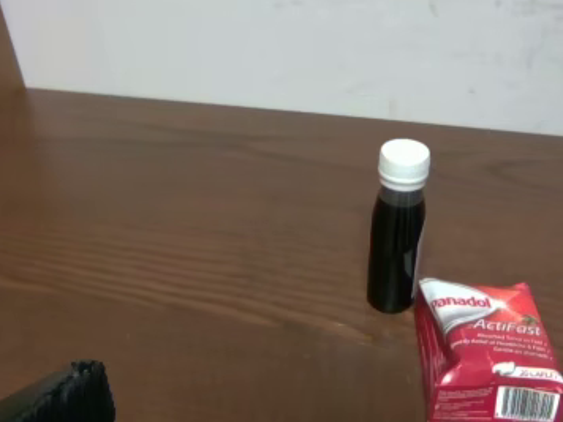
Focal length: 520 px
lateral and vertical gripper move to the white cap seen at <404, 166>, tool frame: Right: 0.036 m and down: 0.040 m.
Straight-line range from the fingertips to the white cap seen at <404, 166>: 0.211 m.
